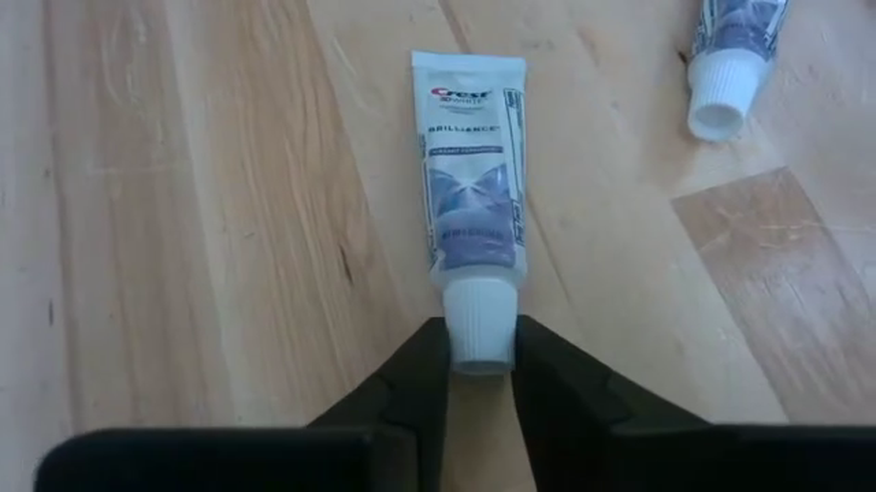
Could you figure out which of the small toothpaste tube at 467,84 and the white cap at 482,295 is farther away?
small toothpaste tube
